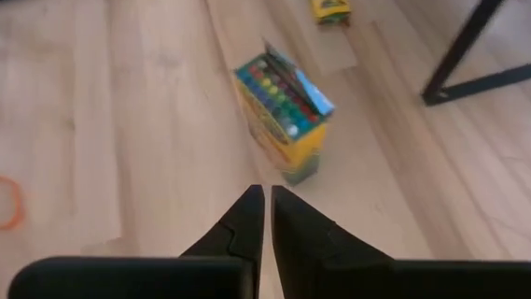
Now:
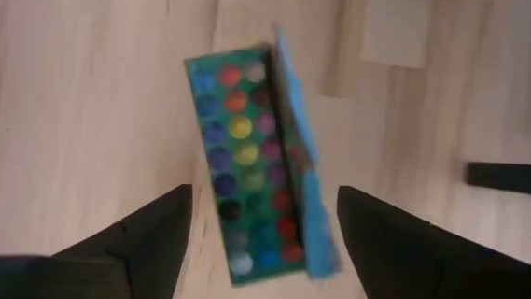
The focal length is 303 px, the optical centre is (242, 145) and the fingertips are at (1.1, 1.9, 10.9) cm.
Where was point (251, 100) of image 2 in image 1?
[265, 72]
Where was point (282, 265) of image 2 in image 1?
[311, 124]
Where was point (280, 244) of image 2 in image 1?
[305, 115]
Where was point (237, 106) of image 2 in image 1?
[260, 75]
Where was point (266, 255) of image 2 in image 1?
[302, 122]
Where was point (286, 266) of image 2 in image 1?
[313, 124]
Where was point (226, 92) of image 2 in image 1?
[254, 71]
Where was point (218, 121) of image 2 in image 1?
[255, 83]
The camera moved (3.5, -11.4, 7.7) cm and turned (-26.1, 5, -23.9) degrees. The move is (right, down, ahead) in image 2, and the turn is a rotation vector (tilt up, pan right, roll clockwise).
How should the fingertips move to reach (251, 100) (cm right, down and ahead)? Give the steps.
Same point in image 1: (265, 72)
Lens distortion: small
Corrected for the turn = (265, 72) rotated by (26.1, -5, 23.9) degrees = (309, -84)
Parallax in y = -84 − 100 = -184 px
Pixels from centre = -84 − 145 = -229 px
Depth = (focal length × move down − pixels from centre × move ahead) / parallax = (303 × (-11.4) − (-229) × 7.7) / (-184) = (-3454.2 − (-1763.3)) / (-184) = -1690.9 / (-184) = 9.2 cm
Right of the camera = (x − centre x) × depth / focal length = (251 − 242) × 9.2 / 303 = 0.3 cm
Down from the camera = (y − centre y) × depth / focal length = (100 − 145) × 9.2 / 303 = -1.4 cm
From the fingertips = (right, down, depth) − fingertips = (0.3, -1.4, 9.2) − (1.1, 1.9, 10.9) = (-0.8, -3.3, -1.7) cm
Would closing now pinch that exact spot? no
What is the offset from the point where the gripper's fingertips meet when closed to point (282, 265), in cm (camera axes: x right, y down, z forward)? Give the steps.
Same point in image 1: (311, 124)
Lens distortion: small
Corrected for the turn = (311, 124) rotated by (26.1, -5, 23.9) degrees = (324, 6)
Parallax in y = 6 − 265 = -259 px
Pixels from centre = 6 − 145 = -139 px
Depth = (focal length × move down − pixels from centre × move ahead) / parallax = (303 × (-11.4) − (-139) × 7.7) / (-259) = (-3454.2 − (-1070.3)) / (-259) = -2383.9 / (-259) = 9.2 cm
Right of the camera = (x − centre x) × depth / focal length = (282 − 242) × 9.2 / 303 = 1.2 cm
Down from the camera = (y − centre y) × depth / focal length = (265 − 145) × 9.2 / 303 = 3.6 cm
From the fingertips = (right, down, depth) − fingertips = (1.2, 3.6, 9.2) − (1.1, 1.9, 10.9) = (0.1, 1.7, -1.7) cm
Would closing now pinch that exact spot? maybe
